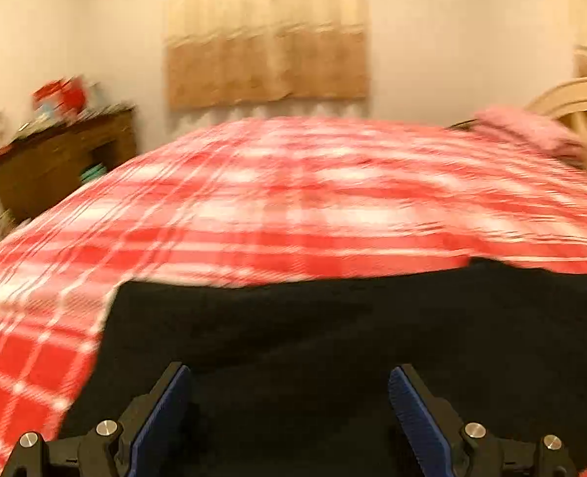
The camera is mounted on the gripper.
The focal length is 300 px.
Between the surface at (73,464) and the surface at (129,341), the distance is 91 mm.
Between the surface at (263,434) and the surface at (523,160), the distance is 1106 mm.
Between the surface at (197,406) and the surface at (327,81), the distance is 2284 mm.
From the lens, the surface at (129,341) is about 131 mm away.
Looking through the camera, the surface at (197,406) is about 107 mm away.
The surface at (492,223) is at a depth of 305 mm.
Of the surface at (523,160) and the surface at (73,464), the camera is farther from the surface at (523,160).
